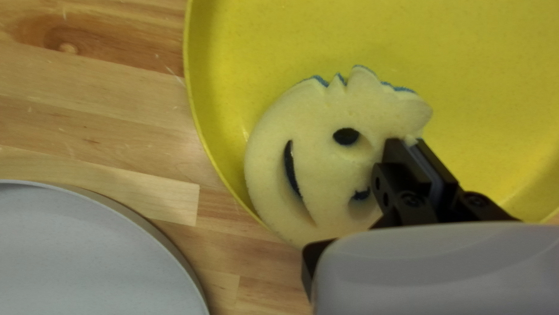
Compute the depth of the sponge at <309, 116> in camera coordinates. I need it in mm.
Approximately 152 mm.
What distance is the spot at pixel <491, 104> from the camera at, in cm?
I'd say 19.0 cm.
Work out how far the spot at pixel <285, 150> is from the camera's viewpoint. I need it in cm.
Looks like 16.5 cm.
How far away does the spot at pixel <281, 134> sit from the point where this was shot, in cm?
Its depth is about 15.9 cm.
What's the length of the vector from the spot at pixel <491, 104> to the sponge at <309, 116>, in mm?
Estimated: 123 mm.
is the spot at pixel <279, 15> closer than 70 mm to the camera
No
